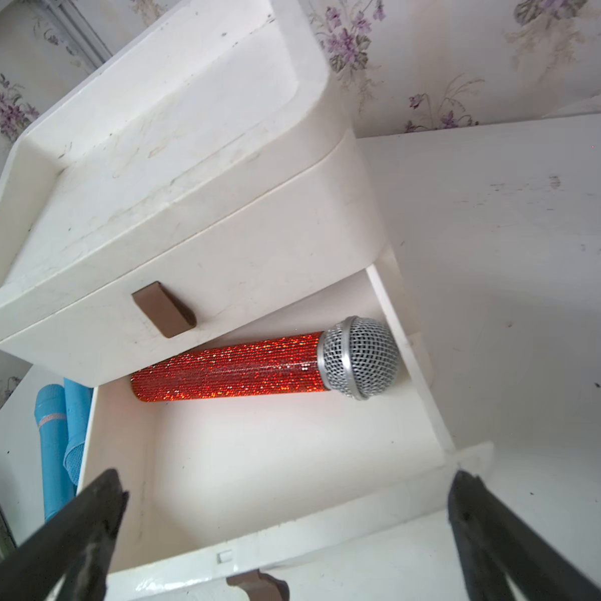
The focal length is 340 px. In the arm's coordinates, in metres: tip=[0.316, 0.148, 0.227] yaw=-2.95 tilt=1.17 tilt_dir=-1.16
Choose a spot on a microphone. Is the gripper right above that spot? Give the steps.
Microphone: at (344, 359)
Going straight down, the gripper lands at: (358, 523)
Error right in the image ≈ -0.001 m
Error up in the image ≈ 0.082 m
Image right, in the arm's axes = (cos(yaw), sin(yaw)) = (cos(-2.95), sin(-2.95)) = (-0.982, -0.190)
Image up, in the arm's axes = (-sin(yaw), cos(yaw)) = (0.190, -0.982)
Move = error right * image right + error up * image up = -0.001 * (-0.982, -0.190) + 0.082 * (0.190, -0.982) = (0.017, -0.080) m
Goal = tip + move = (0.316, 0.148) + (0.017, -0.080) = (0.333, 0.068) m
Length of the move = sqrt(0.017^2 + (-0.080)^2) = 0.082 m
Lined up (within 0.02 m)? 0.082 >= 0.02, so no
